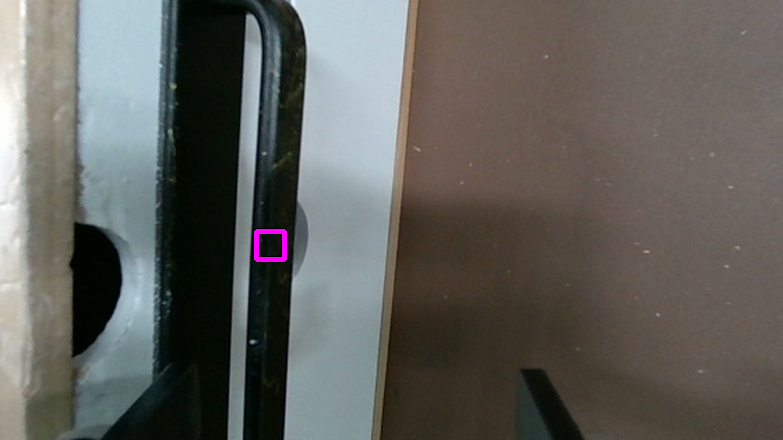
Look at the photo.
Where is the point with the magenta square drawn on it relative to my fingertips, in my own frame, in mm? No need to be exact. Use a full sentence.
The fingertips will meet the point with the magenta square drawn on it after a gripper-frame move of 24 mm to the left, 49 mm up and 9 mm back.
